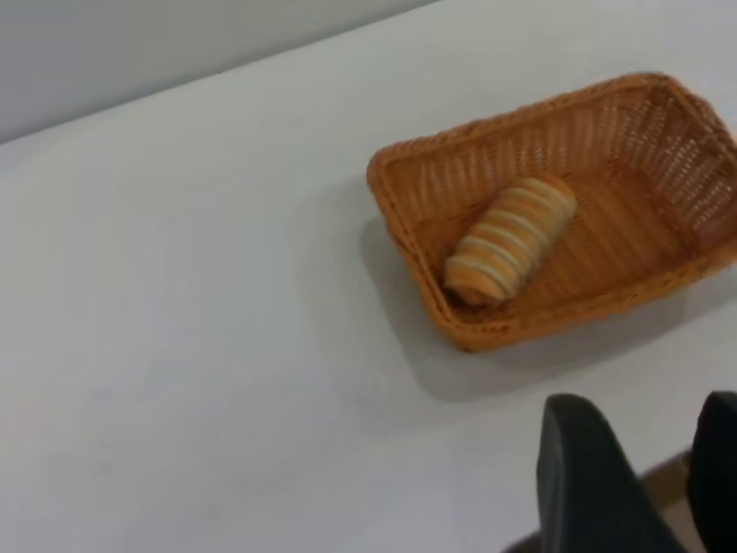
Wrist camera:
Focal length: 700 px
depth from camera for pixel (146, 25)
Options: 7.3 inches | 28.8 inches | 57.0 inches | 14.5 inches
28.8 inches
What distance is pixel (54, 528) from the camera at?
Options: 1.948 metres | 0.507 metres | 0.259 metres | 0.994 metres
0.507 metres
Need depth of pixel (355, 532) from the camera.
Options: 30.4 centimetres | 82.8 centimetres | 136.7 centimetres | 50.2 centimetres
50.2 centimetres
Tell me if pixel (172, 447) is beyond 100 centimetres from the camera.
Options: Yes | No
No
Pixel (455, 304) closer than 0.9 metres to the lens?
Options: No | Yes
Yes
